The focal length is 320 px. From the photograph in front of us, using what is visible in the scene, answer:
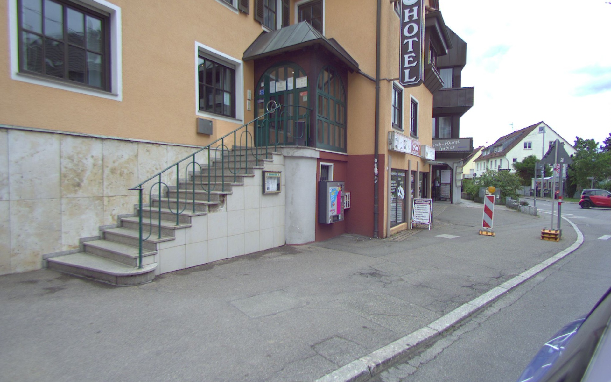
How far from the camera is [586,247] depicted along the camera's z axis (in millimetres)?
8276

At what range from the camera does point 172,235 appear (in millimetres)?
4954

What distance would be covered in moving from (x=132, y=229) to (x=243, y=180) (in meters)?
2.13

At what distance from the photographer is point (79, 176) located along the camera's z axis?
5.25m

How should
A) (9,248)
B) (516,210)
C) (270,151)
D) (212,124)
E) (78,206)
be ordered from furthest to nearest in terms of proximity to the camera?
(516,210) > (212,124) > (270,151) > (78,206) > (9,248)

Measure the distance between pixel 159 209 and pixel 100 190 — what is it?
3.36ft

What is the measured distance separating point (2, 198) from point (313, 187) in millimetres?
5626

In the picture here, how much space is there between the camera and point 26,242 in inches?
185

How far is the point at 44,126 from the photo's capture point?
15.9 ft

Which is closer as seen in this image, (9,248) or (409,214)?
(9,248)

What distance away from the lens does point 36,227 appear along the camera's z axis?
4805 millimetres

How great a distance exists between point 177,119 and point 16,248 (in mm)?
3467

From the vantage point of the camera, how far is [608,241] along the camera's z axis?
30.5 ft

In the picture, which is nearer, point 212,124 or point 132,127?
point 132,127

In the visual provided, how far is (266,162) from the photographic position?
6.78 m

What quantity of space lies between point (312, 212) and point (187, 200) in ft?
10.3

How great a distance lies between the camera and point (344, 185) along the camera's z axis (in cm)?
921

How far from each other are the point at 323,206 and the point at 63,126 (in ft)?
17.8

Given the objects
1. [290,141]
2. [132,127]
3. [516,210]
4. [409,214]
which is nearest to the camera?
[132,127]

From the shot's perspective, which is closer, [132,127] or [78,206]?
[78,206]

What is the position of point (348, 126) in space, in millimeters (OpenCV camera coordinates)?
(1373, -1727, 9258)

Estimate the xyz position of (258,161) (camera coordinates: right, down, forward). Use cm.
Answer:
(-90, -52, 674)

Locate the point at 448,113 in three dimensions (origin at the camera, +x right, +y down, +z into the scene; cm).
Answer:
(900, -436, 1933)
